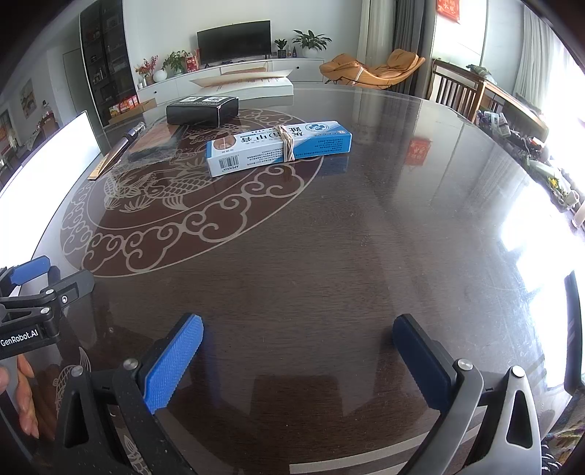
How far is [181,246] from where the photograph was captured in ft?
0.48

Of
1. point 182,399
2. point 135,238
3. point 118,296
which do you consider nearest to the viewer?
point 182,399

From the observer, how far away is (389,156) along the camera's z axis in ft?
0.72

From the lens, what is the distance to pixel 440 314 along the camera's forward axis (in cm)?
11.4

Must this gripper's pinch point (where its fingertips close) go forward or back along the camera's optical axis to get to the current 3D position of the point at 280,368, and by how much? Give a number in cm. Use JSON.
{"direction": "back", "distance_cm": 2.8}

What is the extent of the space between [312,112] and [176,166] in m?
0.21

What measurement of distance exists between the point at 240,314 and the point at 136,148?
0.929 feet

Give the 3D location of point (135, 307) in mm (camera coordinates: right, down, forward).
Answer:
(-105, 37, 116)

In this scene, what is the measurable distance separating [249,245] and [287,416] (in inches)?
4.14

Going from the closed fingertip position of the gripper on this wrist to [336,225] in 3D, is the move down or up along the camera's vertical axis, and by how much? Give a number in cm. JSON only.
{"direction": "up", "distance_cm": 5.5}

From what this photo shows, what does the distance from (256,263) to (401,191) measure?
0.14m

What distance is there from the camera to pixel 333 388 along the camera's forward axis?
94 millimetres

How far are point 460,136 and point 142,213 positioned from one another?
1.664ft

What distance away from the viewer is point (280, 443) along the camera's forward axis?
0.253 ft

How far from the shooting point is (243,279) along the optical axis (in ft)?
0.43

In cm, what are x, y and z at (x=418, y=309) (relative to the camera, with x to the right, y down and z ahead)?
(7.4, 3.5, 11.7)

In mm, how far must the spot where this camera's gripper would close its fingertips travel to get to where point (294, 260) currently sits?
32

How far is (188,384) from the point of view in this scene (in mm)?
93

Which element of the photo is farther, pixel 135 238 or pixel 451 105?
pixel 451 105

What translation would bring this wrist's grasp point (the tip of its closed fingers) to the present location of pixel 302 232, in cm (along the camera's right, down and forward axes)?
(0.4, -4.9, 2.3)

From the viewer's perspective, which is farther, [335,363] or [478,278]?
[478,278]

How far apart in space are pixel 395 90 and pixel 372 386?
2.67 metres

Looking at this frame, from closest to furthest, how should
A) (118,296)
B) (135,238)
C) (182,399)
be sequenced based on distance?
(182,399) → (118,296) → (135,238)

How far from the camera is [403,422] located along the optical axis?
80 millimetres

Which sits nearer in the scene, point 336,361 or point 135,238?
point 336,361

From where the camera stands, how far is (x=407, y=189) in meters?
0.18

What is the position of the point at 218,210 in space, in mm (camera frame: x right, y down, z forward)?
(-60, -32, 166)
